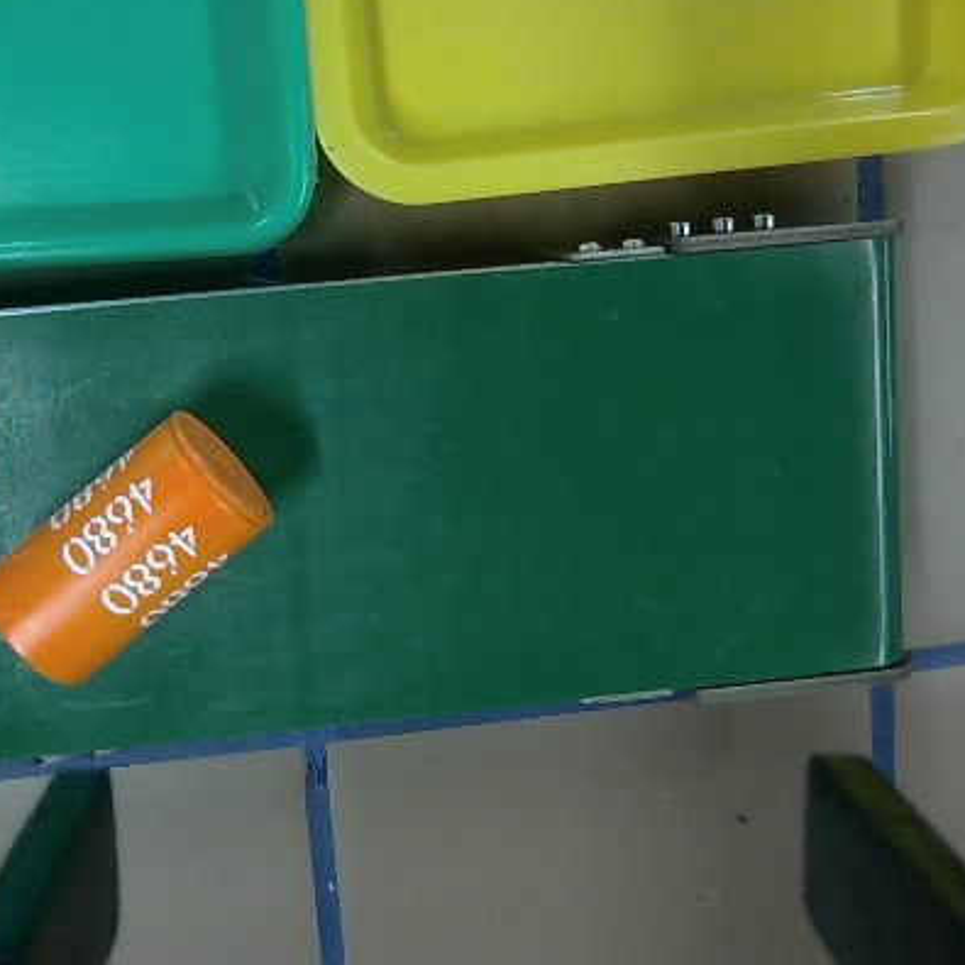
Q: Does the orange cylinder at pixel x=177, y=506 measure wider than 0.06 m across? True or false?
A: False
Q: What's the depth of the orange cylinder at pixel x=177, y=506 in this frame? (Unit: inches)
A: 13.4
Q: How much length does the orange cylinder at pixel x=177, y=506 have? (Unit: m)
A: 0.089
